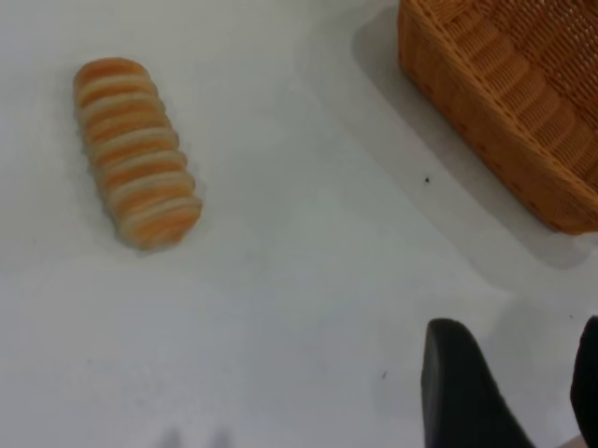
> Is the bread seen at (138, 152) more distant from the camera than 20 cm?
yes
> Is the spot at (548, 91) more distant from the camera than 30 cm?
yes
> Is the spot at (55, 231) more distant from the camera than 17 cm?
yes
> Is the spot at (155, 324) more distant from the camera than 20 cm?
yes
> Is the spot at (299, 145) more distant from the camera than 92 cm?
no
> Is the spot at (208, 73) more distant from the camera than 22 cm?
yes
